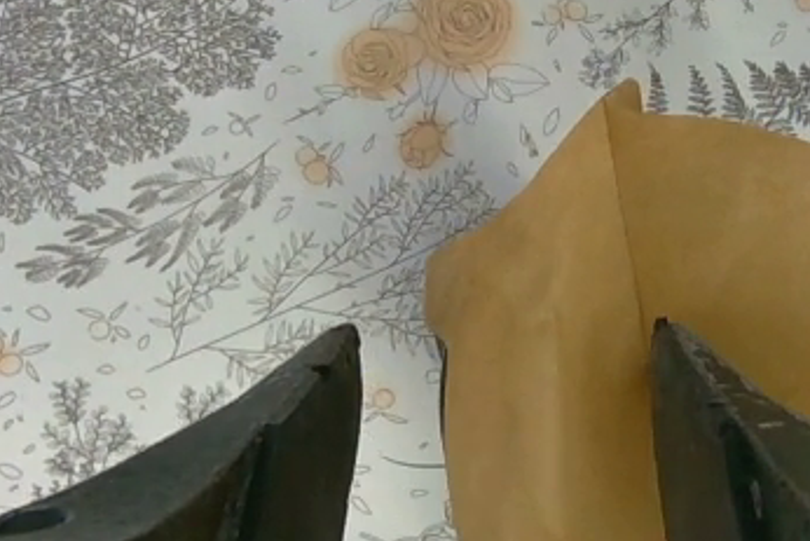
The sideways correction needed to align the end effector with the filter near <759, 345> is 4 cm right.
